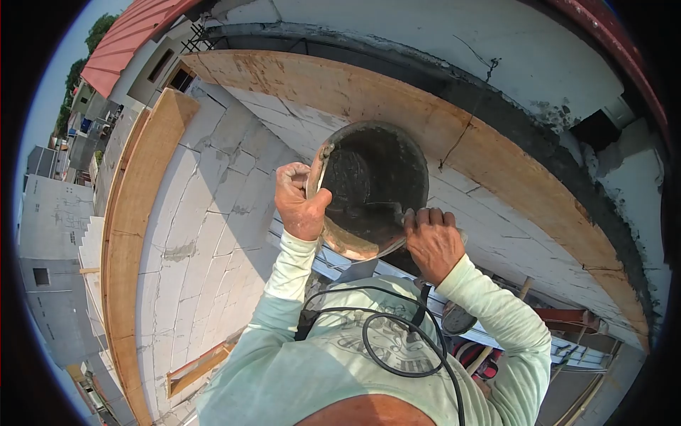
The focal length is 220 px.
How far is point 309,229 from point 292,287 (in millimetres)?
110

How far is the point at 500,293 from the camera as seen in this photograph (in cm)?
24.3

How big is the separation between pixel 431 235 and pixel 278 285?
0.248 meters

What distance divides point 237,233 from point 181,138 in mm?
847

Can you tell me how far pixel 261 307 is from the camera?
32.8 centimetres

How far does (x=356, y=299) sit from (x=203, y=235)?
37.09 inches

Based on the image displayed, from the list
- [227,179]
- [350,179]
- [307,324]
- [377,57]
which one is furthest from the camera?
[227,179]

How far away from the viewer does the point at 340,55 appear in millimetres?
379

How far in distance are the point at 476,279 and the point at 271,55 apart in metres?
0.518

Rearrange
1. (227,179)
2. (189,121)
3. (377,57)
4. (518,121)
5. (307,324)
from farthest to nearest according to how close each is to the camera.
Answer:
(227,179), (189,121), (307,324), (377,57), (518,121)

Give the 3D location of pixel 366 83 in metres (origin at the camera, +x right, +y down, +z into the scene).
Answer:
(0.029, -0.204, 0.296)

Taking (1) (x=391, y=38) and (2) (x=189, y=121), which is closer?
(1) (x=391, y=38)

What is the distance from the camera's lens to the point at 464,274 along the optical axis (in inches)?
10.37

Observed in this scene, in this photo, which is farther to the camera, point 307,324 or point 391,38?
point 307,324

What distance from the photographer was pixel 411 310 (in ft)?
1.507

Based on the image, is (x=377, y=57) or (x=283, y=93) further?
(x=283, y=93)

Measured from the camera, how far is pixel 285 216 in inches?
11.71

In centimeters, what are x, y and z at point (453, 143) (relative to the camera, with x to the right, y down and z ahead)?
(18.0, -11.9, 32.6)

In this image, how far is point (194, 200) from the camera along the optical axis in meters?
0.819

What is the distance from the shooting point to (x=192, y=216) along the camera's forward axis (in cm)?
84.7

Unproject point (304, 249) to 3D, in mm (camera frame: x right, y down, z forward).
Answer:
(-64, 53, 312)

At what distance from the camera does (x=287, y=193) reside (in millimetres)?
289

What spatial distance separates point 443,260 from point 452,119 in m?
0.207
